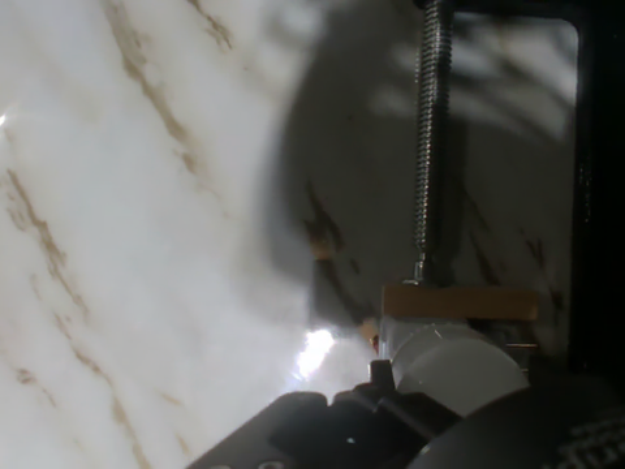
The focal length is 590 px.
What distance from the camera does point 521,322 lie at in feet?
0.982

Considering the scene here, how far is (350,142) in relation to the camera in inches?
12.38

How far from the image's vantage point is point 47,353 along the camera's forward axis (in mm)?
321

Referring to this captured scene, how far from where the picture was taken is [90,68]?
32.6 cm

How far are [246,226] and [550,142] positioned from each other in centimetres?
16.8

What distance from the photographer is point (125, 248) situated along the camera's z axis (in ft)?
1.051

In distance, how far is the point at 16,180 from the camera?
1.070ft

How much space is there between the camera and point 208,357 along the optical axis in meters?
0.314

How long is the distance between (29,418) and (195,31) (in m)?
0.221

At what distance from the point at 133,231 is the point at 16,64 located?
0.109 meters

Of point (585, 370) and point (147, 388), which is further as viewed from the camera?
point (147, 388)

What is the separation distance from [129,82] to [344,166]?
0.403ft

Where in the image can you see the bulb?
[456,369]

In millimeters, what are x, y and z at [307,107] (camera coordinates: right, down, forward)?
(-2, -68, 317)

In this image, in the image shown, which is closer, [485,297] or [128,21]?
[485,297]

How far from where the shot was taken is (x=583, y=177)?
298mm

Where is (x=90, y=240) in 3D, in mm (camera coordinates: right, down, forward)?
(-116, 3, 322)
